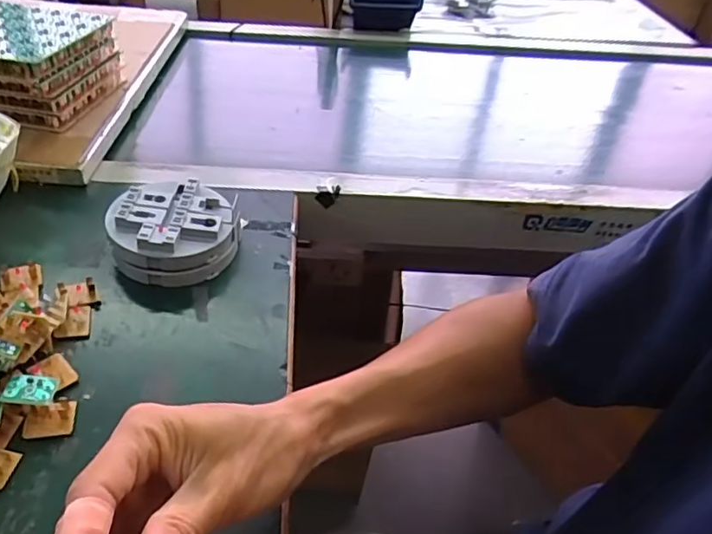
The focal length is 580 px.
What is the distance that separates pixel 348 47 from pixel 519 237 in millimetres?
464

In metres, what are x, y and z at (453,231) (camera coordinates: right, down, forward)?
(0.098, -0.035, 0.615)

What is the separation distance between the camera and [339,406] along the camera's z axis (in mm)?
307

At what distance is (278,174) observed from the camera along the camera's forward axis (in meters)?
0.591

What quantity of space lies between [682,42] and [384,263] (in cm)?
62.4

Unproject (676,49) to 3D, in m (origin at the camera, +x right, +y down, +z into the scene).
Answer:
(0.513, -0.348, 1.019)

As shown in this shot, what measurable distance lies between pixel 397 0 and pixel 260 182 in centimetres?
50.2

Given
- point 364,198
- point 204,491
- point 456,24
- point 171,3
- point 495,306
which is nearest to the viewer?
point 204,491

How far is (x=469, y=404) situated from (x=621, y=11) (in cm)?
103.8

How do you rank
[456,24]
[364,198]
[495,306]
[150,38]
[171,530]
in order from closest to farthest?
1. [171,530]
2. [495,306]
3. [364,198]
4. [150,38]
5. [456,24]

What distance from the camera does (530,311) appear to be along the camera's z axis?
0.399 metres

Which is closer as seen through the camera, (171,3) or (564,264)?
(564,264)

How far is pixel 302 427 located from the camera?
11.13 inches

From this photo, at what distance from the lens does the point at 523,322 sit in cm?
39.3

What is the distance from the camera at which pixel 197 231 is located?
1.492 feet

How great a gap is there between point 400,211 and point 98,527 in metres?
0.445

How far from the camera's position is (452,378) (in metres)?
0.360

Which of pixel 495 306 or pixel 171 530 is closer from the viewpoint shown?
pixel 171 530

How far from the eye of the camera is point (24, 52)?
517 mm

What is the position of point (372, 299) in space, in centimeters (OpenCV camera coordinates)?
(2.4, 5.2, 90.4)

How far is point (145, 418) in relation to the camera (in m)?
0.239

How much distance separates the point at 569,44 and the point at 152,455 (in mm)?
987

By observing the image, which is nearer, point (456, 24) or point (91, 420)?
point (91, 420)
